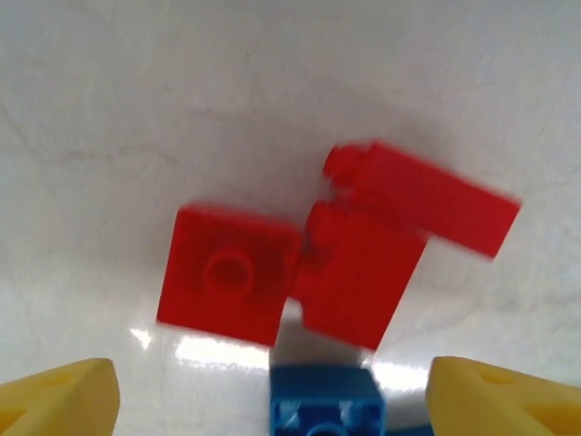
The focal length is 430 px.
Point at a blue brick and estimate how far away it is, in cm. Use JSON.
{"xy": [326, 407], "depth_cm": 12.2}
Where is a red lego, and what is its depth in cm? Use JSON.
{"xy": [233, 256], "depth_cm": 10.9}
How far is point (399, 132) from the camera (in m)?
0.125
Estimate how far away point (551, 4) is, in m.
0.120
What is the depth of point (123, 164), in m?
0.127
